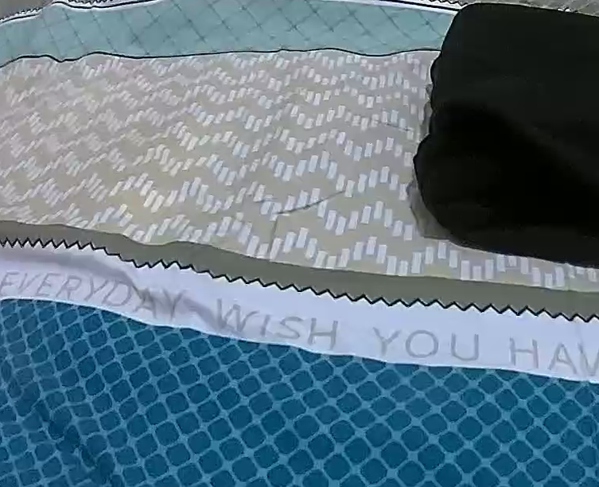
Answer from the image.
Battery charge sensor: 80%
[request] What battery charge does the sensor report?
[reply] 80 percent
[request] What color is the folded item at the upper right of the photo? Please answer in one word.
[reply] Black
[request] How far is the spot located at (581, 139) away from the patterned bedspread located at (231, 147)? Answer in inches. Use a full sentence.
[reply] The segment joining the spot located at (581, 139) and the patterned bedspread located at (231, 147) has a length of 9.1 inches.
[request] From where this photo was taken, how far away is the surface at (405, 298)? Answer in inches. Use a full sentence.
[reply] Seen from the camera, the surface at (405, 298) lies at a depth of 12.0 inches.
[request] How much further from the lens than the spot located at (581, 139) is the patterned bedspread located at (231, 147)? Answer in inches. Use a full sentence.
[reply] The depth of the patterned bedspread located at (231, 147) exceeds that of the spot located at (581, 139) by 4.7 inches.
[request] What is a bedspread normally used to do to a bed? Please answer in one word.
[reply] Cover
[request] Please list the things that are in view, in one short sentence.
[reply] A dark folded item lies on a patterned fabric with printed lettering.
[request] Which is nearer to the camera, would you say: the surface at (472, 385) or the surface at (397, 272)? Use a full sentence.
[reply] Of the surface at (472, 385) and the surface at (397, 272), the camera is closer to the surface at (472, 385).
